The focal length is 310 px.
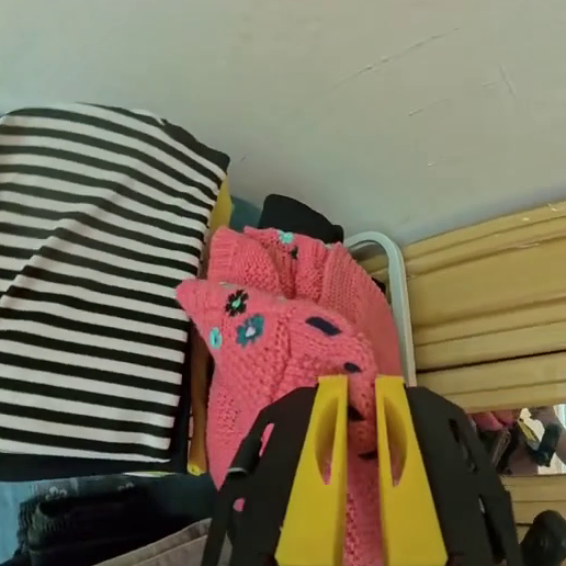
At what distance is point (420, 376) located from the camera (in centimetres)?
63.1

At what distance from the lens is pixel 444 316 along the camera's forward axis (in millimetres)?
635

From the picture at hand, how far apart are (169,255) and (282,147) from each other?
15.18 inches

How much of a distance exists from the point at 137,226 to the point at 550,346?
0.680m

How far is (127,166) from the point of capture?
31.5 centimetres

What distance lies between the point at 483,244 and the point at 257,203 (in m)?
0.536

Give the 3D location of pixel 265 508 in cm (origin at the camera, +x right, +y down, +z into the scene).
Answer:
(-0.7, 5.3, 6.2)

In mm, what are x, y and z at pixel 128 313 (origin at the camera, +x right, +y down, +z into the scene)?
(-149, 20, 288)

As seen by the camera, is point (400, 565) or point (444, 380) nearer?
point (400, 565)

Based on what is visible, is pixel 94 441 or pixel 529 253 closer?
pixel 94 441

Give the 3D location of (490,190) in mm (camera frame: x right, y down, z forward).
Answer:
(442, -245, 601)

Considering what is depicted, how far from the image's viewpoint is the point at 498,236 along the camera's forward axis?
0.617 meters

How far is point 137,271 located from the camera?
12.02 inches

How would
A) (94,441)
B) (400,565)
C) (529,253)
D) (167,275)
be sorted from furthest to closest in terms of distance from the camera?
(529,253)
(167,275)
(94,441)
(400,565)

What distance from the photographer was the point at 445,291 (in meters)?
0.660

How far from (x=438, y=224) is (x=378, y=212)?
0.527 feet

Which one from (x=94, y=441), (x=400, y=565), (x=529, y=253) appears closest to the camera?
(x=400, y=565)

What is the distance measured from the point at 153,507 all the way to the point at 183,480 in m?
0.073

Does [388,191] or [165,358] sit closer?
[165,358]

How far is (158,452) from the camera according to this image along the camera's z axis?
255mm

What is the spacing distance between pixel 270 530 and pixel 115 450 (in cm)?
25.1

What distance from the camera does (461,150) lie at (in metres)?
0.538

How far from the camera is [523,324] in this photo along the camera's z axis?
492 millimetres
